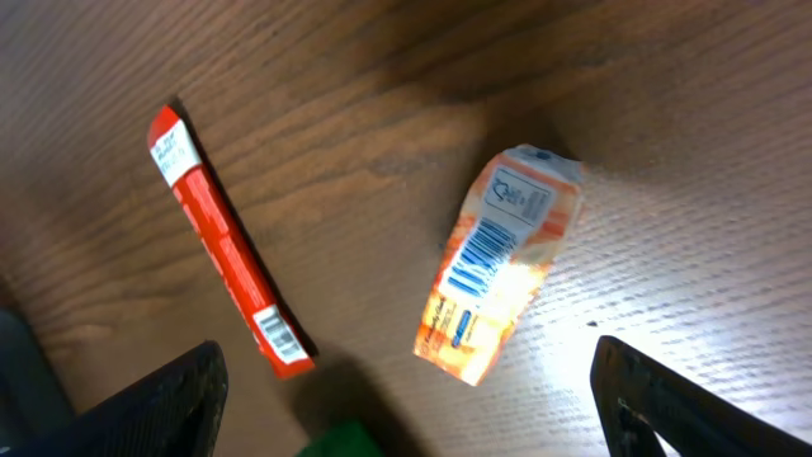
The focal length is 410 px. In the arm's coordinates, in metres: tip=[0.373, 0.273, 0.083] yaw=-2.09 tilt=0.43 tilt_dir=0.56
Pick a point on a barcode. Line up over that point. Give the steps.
Barcode: at (489, 246)
Where the gripper would land: (449, 311)
Error right in the image ≈ 0.012 m
Error up in the image ≈ 0.023 m
Image right, in the arm's axes = (cos(yaw), sin(yaw)) = (cos(-2.09), sin(-2.09)) = (-0.496, -0.868)
Image up, in the arm's axes = (-sin(yaw), cos(yaw)) = (0.868, -0.496)
Move = error right * image right + error up * image up = 0.012 * (-0.496, -0.868) + 0.023 * (0.868, -0.496) = (0.014, -0.022) m
Target = tip + move = (0.373, 0.273) + (0.014, -0.022) = (0.387, 0.251) m
Length of the move = sqrt(0.014^2 + (-0.022)^2) = 0.026 m
Lined up before moving (within 0.02 m)? 0.026 >= 0.02, so no
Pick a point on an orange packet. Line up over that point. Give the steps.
Orange packet: at (523, 202)
Where the gripper would land: (449, 311)
Error right in the image ≈ 0.020 m
Error up in the image ≈ 0.037 m
Image right, in the arm's axes = (cos(yaw), sin(yaw)) = (cos(-2.09), sin(-2.09)) = (-0.496, -0.868)
Image up, in the arm's axes = (-sin(yaw), cos(yaw)) = (0.868, -0.496)
Move = error right * image right + error up * image up = 0.020 * (-0.496, -0.868) + 0.037 * (0.868, -0.496) = (0.022, -0.036) m
Target = tip + move = (0.373, 0.273) + (0.022, -0.036) = (0.395, 0.237) m
Length of the move = sqrt(0.022^2 + (-0.036)^2) = 0.042 m
Lined up before moving (within 0.02 m)? 0.042 >= 0.02, so no
